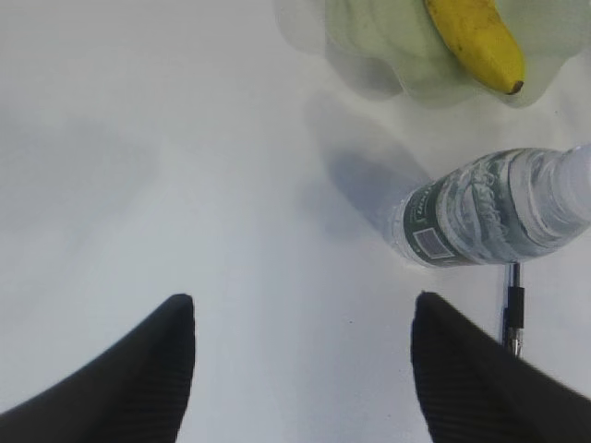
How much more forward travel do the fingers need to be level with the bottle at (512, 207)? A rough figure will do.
approx. 10 cm
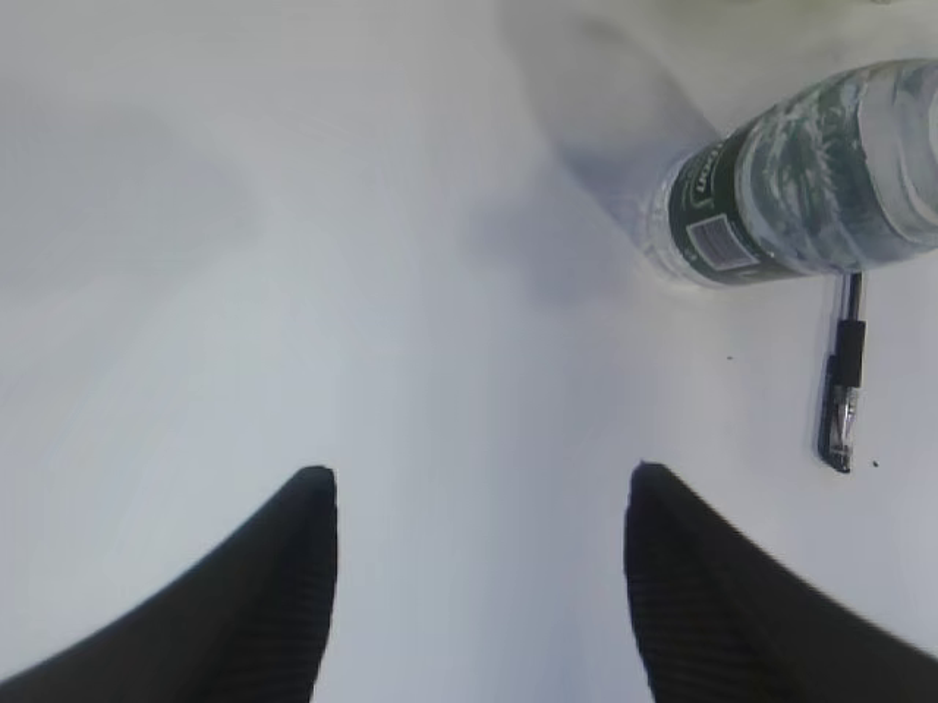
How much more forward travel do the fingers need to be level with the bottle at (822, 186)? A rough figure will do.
approx. 10 cm
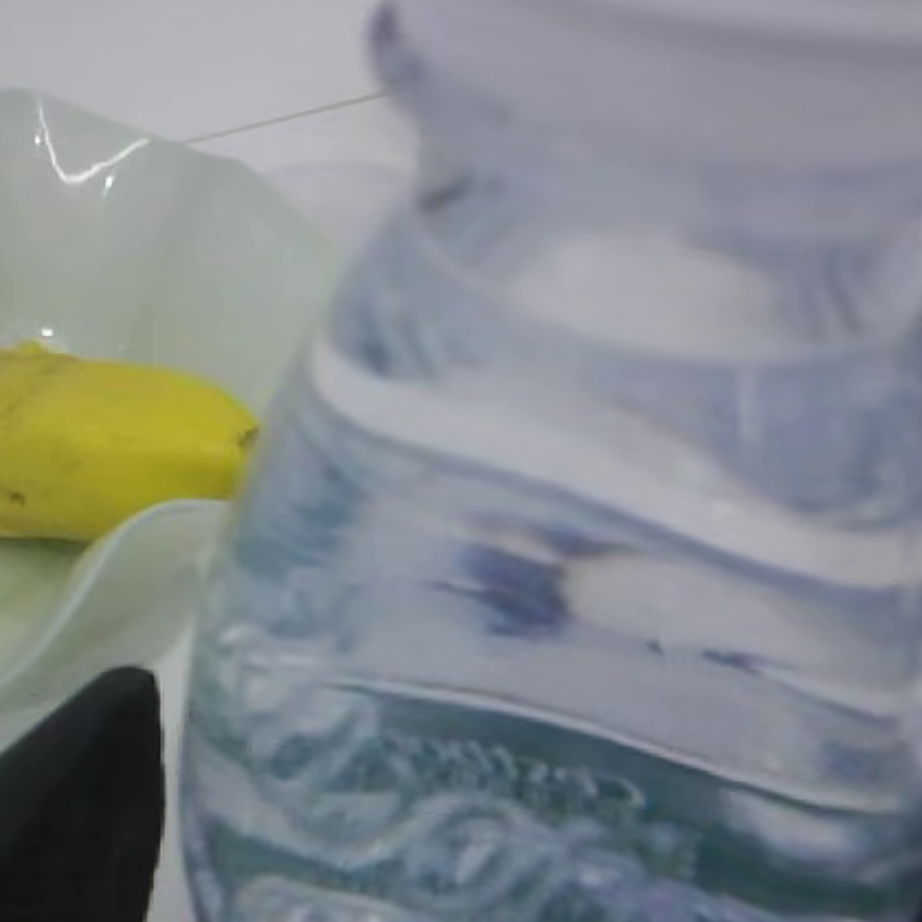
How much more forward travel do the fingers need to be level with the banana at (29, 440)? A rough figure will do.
approx. 10 cm
